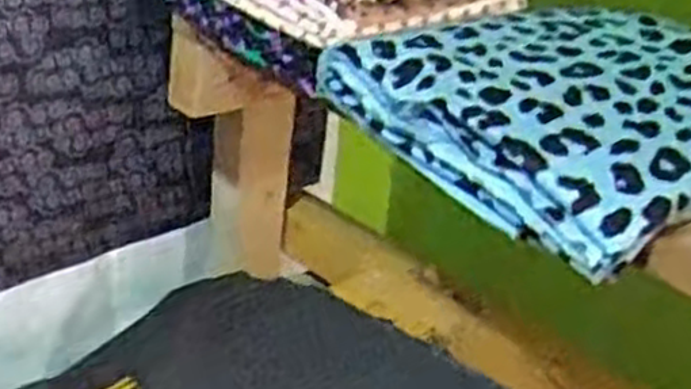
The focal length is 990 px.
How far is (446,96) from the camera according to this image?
0.537 metres

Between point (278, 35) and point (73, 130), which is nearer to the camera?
point (278, 35)

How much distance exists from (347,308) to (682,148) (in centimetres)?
32.3

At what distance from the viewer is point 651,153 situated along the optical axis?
0.538 m

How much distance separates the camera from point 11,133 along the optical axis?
74.7cm

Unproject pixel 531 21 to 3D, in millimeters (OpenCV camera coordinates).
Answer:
(122, -115, 687)

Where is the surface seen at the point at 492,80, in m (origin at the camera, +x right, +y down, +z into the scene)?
(0.081, -0.063, 0.572)

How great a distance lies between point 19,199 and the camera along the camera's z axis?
2.544 ft

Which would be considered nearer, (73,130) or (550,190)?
(550,190)

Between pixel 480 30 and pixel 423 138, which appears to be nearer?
pixel 423 138

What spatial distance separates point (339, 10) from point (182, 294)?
0.353 metres

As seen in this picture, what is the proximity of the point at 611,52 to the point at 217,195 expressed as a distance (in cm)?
36.8

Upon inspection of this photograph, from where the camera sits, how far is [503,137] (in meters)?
0.516

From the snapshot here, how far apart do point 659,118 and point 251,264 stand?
1.400 feet

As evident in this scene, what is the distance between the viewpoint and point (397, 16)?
636mm

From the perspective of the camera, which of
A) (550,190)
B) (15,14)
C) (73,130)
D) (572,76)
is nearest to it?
(550,190)

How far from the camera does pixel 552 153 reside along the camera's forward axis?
517mm

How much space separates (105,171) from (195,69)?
16.5 centimetres

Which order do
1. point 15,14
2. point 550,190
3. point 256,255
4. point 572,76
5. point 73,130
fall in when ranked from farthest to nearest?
point 256,255, point 73,130, point 15,14, point 572,76, point 550,190

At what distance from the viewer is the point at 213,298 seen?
0.842 meters

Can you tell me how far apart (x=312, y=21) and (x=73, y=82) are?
0.256 meters

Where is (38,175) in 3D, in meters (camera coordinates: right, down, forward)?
(-0.249, -0.016, 0.781)

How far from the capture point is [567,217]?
1.624 feet
